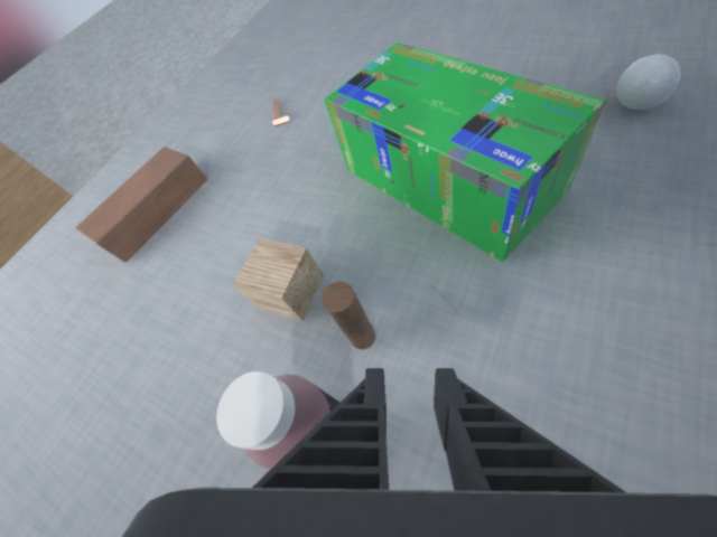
Q1. How do the cylinder at (348, 314) and the bottle at (270, 414) compare, which is closer to the camera?
A1. the bottle

Q2. For the block at (142, 204) and the ball at (649, 82), which is farther from the camera?
A2. the block

Q3. Distance from camera to the hex key at (277, 114): does it exceed 300 mm? Yes or no?
A3. yes

Q4. What distance is the cube at (280, 279) from the camera at? A rough figure will do.
A4. 255 mm

Q5. What's the depth of the box at (463, 142) in this frame? A rough figure will do.
A5. 230 mm

Q6. If you measured from the camera, would pixel (55, 382) or pixel (294, 47) be closer?
A6. pixel (55, 382)

Q7. camera to pixel (664, 305) distance pls
A rough figure will do.
A7. 228 mm

